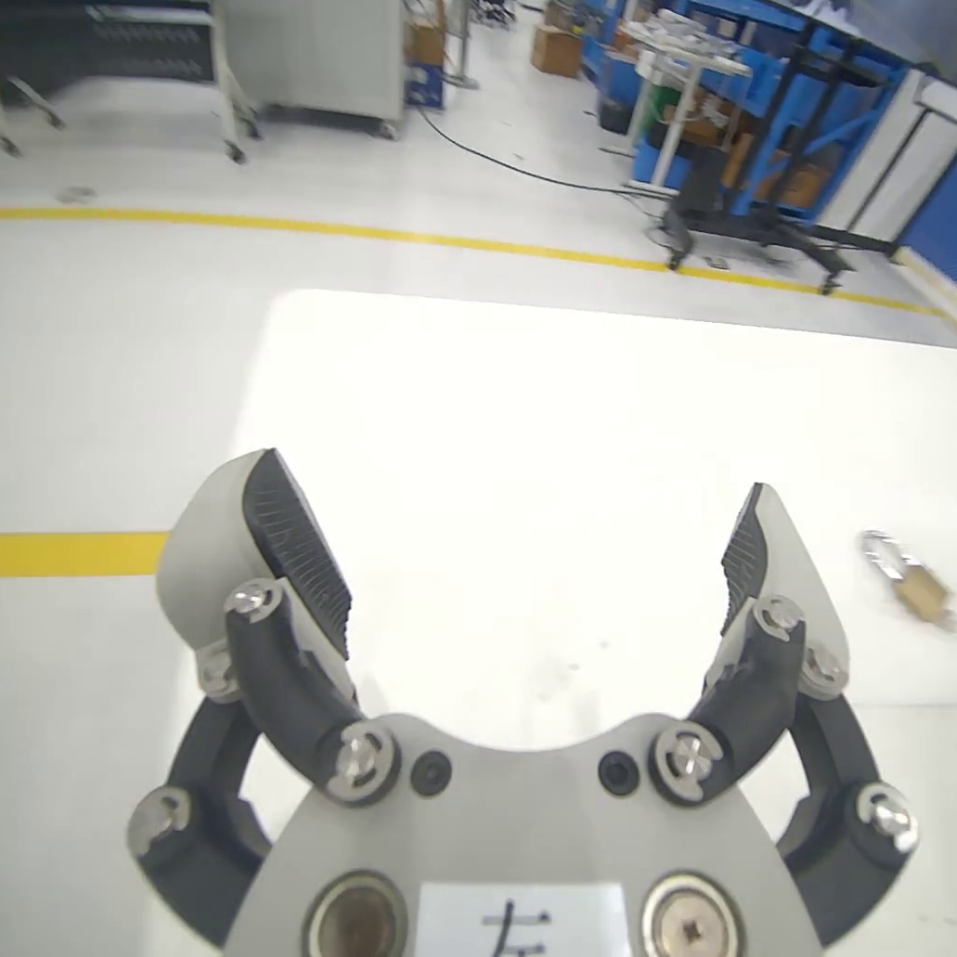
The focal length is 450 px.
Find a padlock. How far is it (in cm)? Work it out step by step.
Location: (912, 580)
Endpoints: (865, 531), (953, 625)
Apparent size = √((953 - 865)² + (625 - 531)²) = 129 px
Actual size ≈ 9.4 cm
Depth = focal length × actual size / apparent size = 450 × 9.4 / 129 = 32.8 cm
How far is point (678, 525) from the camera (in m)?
0.332
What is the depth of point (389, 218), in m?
1.938
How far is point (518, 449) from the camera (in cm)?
34.4
